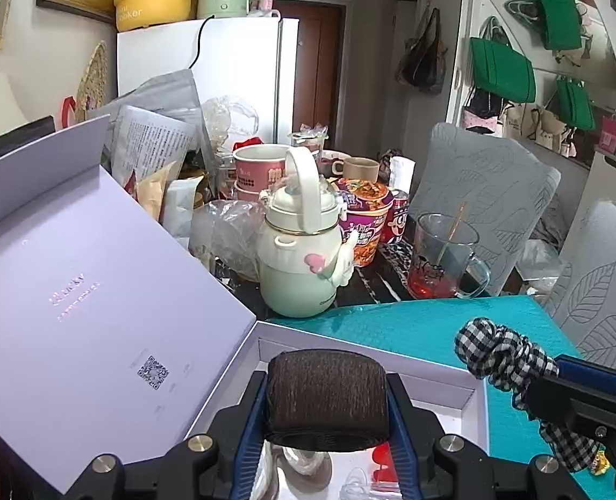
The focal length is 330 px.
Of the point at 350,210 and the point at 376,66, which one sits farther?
the point at 376,66

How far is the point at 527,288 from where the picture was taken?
1.350 meters

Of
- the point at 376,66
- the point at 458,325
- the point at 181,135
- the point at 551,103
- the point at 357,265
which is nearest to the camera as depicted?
the point at 458,325

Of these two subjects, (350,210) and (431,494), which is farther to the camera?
(350,210)

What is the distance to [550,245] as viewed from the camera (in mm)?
1538

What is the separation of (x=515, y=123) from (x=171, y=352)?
2262mm

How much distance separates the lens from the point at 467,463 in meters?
0.060

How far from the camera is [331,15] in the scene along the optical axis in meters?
3.128

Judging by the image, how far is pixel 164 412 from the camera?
193mm

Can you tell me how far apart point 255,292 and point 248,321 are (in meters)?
0.149

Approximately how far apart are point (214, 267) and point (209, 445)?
0.340 m

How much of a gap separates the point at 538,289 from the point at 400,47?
85.37 inches

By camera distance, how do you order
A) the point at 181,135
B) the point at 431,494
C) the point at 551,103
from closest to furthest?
the point at 431,494, the point at 181,135, the point at 551,103

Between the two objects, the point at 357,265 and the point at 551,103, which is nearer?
the point at 357,265

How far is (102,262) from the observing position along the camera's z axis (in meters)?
0.223

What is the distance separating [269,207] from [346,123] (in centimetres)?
352.7

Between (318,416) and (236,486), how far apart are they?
0.032 m

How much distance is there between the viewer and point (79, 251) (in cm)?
21.4

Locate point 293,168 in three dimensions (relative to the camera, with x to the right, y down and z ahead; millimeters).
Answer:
(-15, -81, 323)

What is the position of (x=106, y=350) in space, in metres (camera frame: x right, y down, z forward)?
(-0.140, 0.065, 0.190)

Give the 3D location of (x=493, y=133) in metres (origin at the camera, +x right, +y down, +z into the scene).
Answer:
(1.049, -0.709, 1.614)

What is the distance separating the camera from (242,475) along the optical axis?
67 mm

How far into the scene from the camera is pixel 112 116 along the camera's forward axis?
43.4cm
